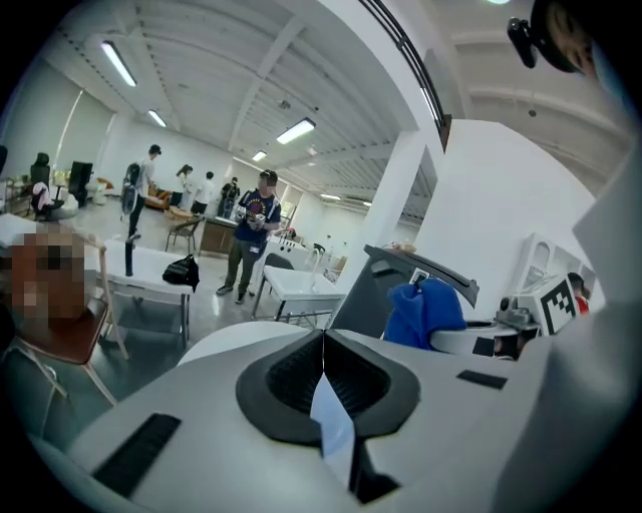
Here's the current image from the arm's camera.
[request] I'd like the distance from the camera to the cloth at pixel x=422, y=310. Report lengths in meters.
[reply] 0.151 m
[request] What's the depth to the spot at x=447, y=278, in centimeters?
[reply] 58.7 cm
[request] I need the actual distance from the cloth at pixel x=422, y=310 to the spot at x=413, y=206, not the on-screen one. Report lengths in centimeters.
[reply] 436.3 cm
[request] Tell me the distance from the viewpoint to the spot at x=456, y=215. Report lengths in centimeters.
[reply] 155.0 cm
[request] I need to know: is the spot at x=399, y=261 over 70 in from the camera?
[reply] no
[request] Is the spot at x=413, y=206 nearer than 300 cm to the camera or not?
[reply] no
